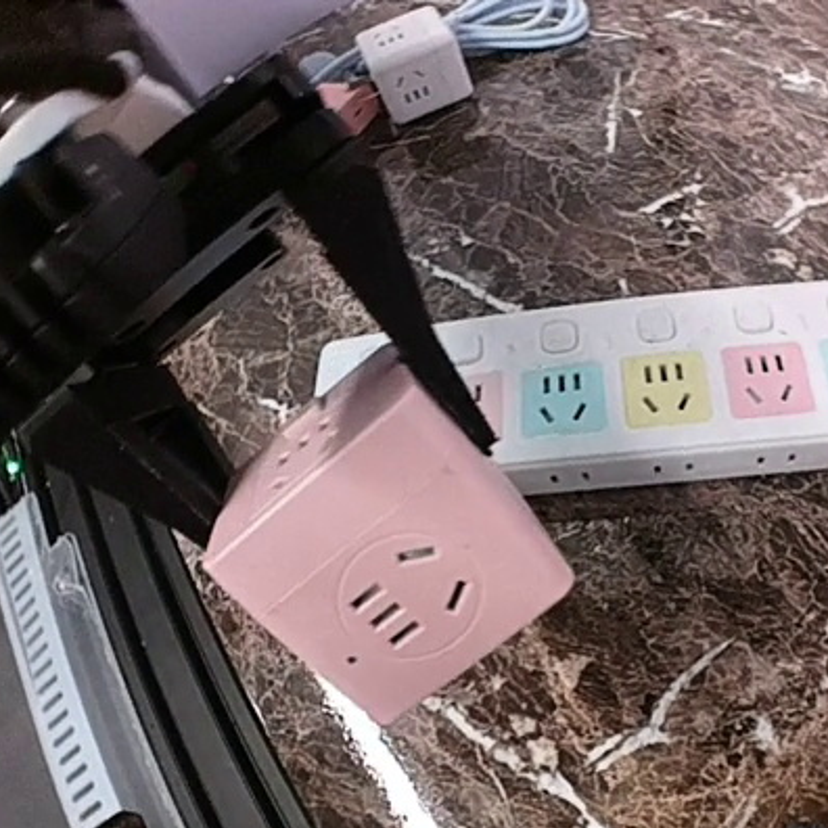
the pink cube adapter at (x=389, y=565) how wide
5.8 centimetres
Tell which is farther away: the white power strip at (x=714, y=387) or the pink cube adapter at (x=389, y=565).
the white power strip
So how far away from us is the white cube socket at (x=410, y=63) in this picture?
39.0 centimetres
